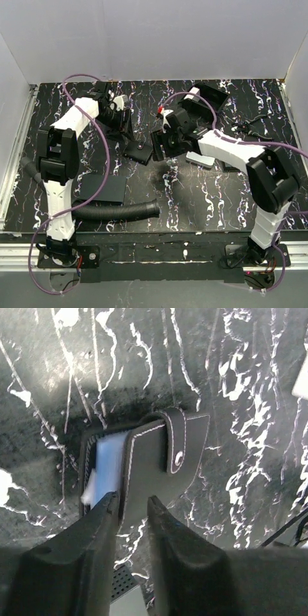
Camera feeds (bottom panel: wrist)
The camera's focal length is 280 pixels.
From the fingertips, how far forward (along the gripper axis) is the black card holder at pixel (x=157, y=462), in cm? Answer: 3.0 centimetres in the pointing direction.
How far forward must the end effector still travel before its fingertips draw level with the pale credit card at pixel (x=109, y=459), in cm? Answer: 2.2 centimetres or so.
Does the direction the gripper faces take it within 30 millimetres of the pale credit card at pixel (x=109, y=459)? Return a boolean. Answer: true
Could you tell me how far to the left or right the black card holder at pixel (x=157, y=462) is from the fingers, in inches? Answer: 0.6 inches right, approximately.
